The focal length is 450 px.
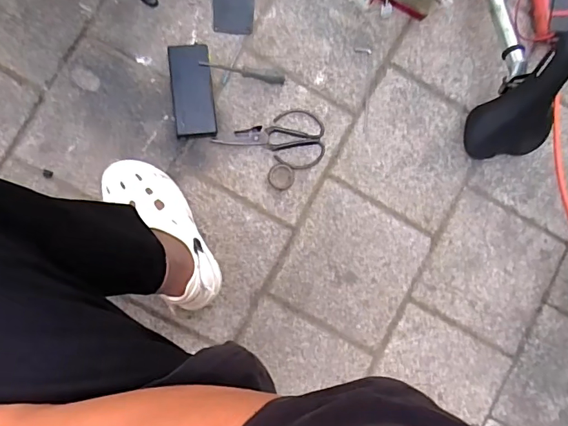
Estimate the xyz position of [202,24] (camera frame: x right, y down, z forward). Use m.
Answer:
(-0.150, -0.349, 0.827)

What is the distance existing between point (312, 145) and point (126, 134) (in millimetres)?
339

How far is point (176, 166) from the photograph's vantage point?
2.651ft

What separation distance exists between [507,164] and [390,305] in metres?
0.361

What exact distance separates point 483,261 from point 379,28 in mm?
492

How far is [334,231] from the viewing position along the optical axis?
0.852 m

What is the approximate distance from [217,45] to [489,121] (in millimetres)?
509

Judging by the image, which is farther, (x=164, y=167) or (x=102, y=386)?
(x=164, y=167)

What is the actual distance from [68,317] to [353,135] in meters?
0.633

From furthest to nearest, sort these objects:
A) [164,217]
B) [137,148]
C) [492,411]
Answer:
[492,411]
[137,148]
[164,217]

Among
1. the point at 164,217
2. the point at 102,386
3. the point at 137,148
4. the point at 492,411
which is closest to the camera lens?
the point at 102,386

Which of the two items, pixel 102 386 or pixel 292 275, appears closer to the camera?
pixel 102 386

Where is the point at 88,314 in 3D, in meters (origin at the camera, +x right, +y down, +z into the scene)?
(-0.160, 0.083, 0.363)

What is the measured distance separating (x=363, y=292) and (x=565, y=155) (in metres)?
0.487

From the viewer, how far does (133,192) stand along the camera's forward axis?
28.69 inches

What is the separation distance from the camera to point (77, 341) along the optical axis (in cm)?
35.1

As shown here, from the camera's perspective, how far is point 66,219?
0.483 metres

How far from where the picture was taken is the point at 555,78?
728 millimetres

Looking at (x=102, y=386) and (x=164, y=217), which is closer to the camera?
(x=102, y=386)

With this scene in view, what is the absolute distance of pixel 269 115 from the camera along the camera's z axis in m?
0.839

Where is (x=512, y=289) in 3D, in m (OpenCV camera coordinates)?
(0.443, 0.149, 0.897)

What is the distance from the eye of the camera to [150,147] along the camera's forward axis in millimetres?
801

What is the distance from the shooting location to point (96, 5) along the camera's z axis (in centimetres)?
79.7
